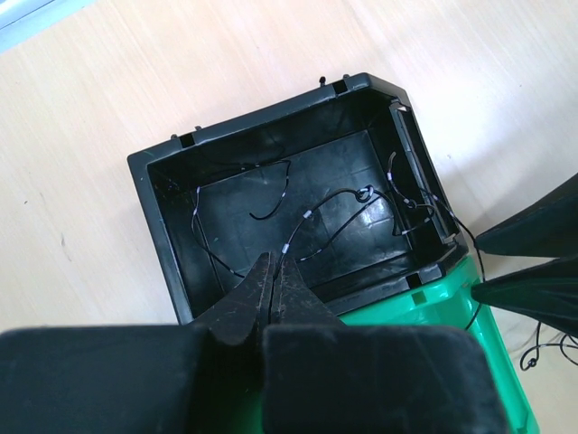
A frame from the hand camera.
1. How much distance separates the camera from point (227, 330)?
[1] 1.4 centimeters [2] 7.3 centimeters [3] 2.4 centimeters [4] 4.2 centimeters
2
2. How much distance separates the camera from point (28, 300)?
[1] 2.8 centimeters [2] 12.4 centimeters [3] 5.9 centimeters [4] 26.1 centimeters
4
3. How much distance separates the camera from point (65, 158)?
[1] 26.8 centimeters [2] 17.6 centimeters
1
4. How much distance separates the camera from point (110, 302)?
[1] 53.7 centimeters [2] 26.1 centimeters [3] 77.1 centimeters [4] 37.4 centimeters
2
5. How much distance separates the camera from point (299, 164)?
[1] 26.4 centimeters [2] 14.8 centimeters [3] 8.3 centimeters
1
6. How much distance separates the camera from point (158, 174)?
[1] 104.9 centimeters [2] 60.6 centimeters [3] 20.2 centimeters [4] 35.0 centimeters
3
